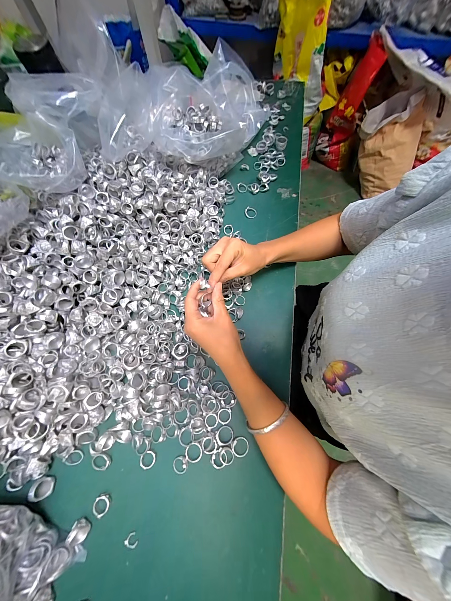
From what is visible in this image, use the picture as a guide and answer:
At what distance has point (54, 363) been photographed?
31.4 centimetres

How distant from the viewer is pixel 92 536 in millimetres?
272

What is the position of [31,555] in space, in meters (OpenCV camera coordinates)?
(-0.228, 0.301, 0.238)

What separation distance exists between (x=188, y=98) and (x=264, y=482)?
772 mm

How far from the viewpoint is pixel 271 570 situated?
25.8cm

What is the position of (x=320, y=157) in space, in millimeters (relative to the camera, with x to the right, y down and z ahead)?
(698, -1051, 1484)

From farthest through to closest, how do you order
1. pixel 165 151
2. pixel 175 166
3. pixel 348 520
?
1. pixel 175 166
2. pixel 165 151
3. pixel 348 520

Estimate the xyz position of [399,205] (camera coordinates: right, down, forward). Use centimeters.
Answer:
(19.9, -10.9, 23.2)

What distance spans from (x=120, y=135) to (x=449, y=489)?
0.706m

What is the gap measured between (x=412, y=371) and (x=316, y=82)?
164.5 cm

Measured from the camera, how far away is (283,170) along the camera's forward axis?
1.639 ft

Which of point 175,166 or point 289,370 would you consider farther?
point 175,166

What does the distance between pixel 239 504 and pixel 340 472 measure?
151 mm

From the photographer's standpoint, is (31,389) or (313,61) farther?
(313,61)

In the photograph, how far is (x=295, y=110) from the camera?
1.925ft

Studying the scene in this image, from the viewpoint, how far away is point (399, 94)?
110.1cm

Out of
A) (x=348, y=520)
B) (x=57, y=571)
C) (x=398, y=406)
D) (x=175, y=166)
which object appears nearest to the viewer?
(x=398, y=406)

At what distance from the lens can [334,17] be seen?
1.040 m

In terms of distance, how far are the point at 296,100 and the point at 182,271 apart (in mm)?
649

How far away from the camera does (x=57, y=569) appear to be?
24.8cm

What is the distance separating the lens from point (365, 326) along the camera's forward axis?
22.4 cm

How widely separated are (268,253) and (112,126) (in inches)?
19.69

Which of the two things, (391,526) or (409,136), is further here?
(409,136)
